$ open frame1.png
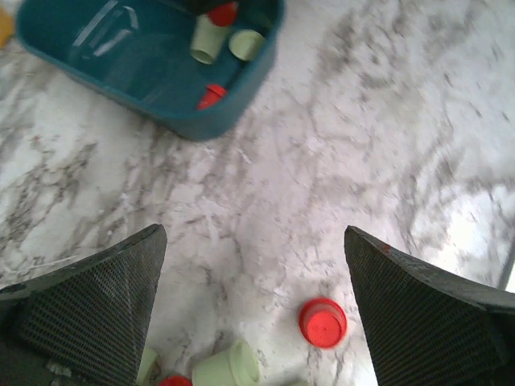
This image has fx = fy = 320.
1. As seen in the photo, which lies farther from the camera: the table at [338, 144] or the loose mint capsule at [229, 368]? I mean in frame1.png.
table
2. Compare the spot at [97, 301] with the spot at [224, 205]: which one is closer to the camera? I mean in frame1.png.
spot at [97, 301]
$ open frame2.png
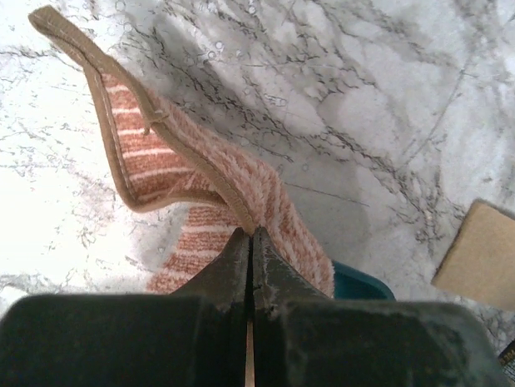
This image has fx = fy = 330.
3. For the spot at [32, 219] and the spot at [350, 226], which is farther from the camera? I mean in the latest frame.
spot at [350, 226]
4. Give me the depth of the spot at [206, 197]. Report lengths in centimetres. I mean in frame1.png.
29.1
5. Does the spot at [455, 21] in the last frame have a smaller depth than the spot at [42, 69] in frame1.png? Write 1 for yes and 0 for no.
1
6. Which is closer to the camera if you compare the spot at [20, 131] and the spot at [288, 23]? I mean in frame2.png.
spot at [20, 131]
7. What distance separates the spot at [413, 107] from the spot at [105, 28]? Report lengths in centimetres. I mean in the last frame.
24.1
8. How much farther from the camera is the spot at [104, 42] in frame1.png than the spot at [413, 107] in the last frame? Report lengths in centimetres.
7.5
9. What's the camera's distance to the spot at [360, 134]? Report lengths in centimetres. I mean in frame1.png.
29.5
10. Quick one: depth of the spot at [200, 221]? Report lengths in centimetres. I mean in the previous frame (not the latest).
28.5
